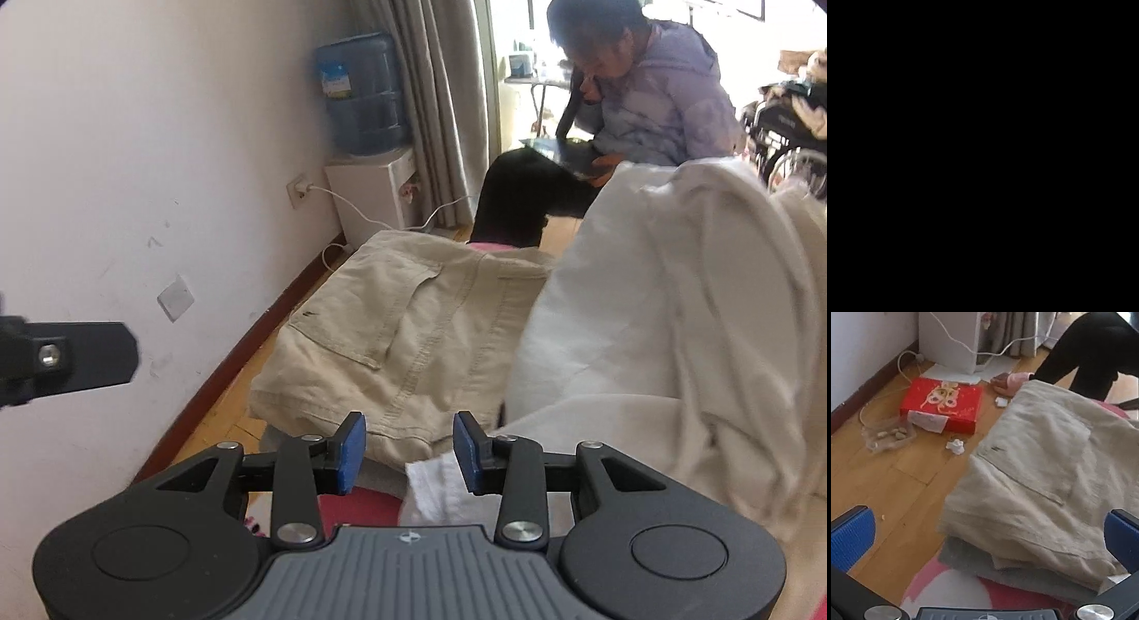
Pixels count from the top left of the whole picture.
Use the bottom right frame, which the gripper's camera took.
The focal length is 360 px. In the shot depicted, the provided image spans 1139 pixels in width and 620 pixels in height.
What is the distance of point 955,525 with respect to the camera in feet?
1.101

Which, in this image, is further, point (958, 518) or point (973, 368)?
point (973, 368)

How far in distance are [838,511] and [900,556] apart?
217 millimetres

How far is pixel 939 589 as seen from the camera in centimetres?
37.3

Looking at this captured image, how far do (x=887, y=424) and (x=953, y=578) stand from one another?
2.730 feet

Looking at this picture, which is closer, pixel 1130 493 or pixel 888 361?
pixel 1130 493

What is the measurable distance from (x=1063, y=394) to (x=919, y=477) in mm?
654

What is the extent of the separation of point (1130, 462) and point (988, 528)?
182 mm

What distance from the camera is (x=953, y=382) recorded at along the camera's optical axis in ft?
3.955

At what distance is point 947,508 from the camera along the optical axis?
34.3 cm

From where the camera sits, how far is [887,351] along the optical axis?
1170mm

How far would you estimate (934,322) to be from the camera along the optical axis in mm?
1191

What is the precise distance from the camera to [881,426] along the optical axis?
110.7cm

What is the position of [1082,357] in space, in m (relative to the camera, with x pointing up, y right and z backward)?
(0.288, 0.261, -0.901)

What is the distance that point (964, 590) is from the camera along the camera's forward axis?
14.40 inches

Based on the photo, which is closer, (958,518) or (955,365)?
(958,518)

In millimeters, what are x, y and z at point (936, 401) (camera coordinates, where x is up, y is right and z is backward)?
(205, -158, -1132)
